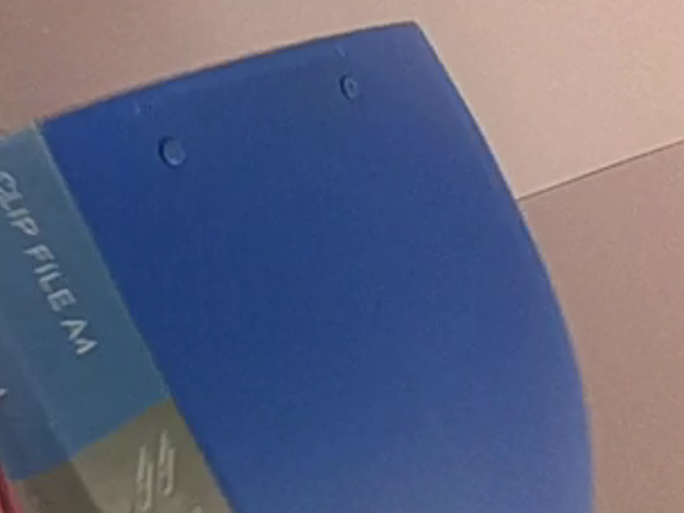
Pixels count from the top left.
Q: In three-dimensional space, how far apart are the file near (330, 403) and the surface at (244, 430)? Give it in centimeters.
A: 3.5 centimeters
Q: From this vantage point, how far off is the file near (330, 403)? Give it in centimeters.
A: Roughly 23.4 centimeters from the viewpoint.
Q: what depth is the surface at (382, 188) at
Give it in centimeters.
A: The camera is 27.9 centimeters from the surface at (382, 188).
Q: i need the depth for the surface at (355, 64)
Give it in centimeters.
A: Close to 28.7 centimeters.
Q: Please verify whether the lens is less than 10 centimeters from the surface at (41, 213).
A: No
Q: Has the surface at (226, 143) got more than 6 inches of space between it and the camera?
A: Yes
